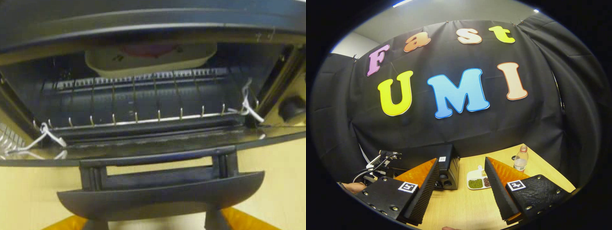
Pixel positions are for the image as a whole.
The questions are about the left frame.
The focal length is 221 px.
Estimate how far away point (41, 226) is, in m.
0.205
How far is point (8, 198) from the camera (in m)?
0.224
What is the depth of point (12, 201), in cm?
22.2
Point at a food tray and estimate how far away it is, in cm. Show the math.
Location: (150, 58)
Opposite edges: (87, 64), (216, 50)
Apparent size = √((216 − 87)² + (64 − 50)²) = 130 px
True size ≈ 16.0 cm
Depth = focal length × true size ÷ apparent size = 221 × 16.0 ÷ 130 = 27.2 cm
